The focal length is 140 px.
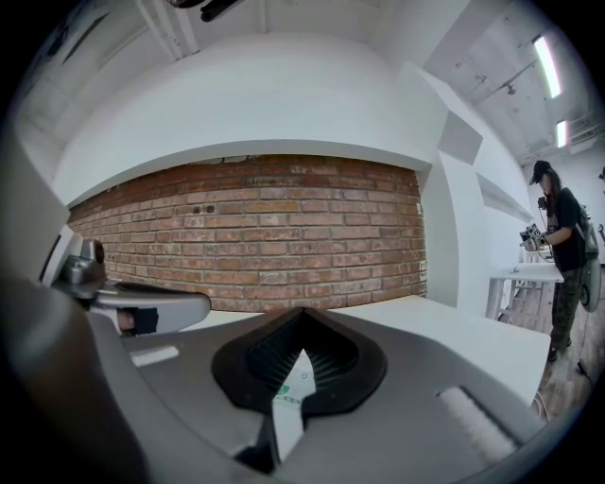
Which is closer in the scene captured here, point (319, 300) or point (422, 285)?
point (319, 300)

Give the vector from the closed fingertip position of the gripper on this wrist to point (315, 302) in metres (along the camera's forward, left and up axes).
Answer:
(0.443, -0.048, -0.204)

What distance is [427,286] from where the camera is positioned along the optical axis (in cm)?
59.7

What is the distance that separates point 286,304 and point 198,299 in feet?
1.530

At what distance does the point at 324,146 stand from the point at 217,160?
481 millimetres

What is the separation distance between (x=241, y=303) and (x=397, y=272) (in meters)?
0.705

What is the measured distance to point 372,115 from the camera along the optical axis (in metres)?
0.488

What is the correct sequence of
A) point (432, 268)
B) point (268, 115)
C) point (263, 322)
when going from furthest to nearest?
point (432, 268), point (268, 115), point (263, 322)

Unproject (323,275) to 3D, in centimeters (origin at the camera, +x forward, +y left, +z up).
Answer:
(56.1, -7.5, -14.4)

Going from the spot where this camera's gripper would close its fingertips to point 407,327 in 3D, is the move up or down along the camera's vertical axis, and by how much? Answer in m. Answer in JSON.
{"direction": "down", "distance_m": 0.211}

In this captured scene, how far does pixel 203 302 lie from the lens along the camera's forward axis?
120 mm

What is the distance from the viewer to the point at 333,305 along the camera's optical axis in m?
0.556

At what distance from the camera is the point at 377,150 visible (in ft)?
1.621

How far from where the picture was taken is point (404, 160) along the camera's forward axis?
53.3 cm

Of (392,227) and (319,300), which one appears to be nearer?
(319,300)

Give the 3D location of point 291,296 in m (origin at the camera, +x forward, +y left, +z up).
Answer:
(0.543, 0.054, -0.225)

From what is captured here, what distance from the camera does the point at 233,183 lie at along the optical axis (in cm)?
55.2

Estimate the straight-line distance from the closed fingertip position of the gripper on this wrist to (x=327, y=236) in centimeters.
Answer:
48.3

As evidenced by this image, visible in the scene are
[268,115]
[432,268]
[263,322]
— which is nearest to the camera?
[263,322]

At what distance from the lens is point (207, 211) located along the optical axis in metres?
0.533

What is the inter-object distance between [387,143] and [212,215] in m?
0.803

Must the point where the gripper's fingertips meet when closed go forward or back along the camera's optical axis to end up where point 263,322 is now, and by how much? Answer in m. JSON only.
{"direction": "back", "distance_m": 0.028}

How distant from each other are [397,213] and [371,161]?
0.276 meters

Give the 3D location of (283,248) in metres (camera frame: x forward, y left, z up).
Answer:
(0.554, 0.087, -0.032)

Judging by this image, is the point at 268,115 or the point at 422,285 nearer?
the point at 268,115

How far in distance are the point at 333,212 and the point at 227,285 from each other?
53.2 centimetres

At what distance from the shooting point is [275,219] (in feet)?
1.836
